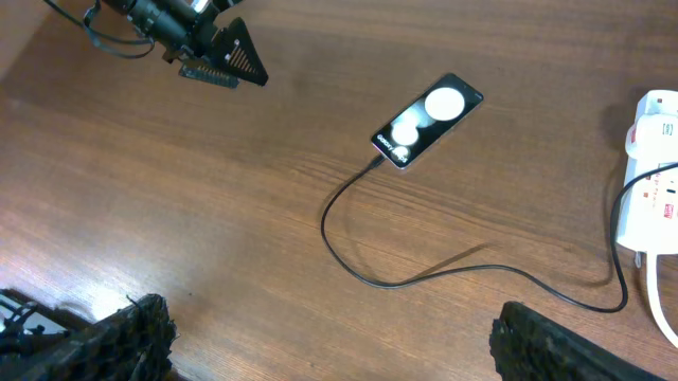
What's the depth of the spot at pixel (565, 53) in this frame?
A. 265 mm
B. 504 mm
B
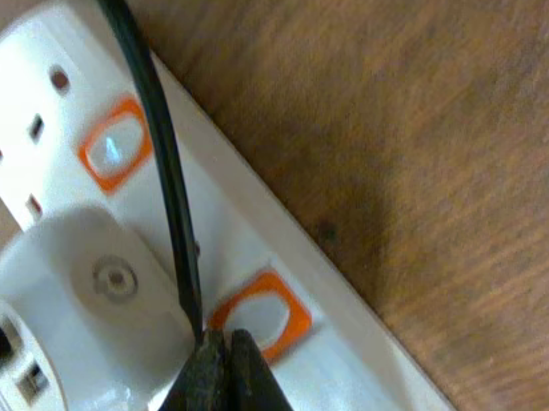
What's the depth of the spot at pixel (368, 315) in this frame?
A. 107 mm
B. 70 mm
A
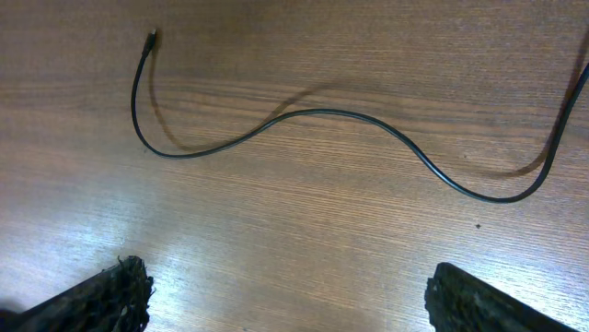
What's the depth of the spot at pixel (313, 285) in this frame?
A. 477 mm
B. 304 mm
B
